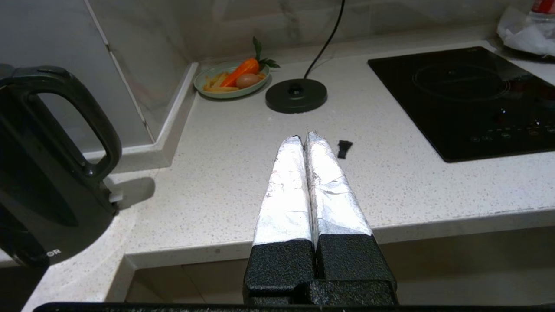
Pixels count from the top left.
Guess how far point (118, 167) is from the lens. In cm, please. The camera is separated from point (118, 167) by 50.4 cm.
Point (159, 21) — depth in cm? Looking through the camera, point (159, 21) is about 58.1 cm away.
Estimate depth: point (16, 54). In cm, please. The image puts point (16, 54) at a depth of 38.4 cm.
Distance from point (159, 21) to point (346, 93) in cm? The estimated distance from point (159, 21) to point (346, 93) is 43.1 cm.
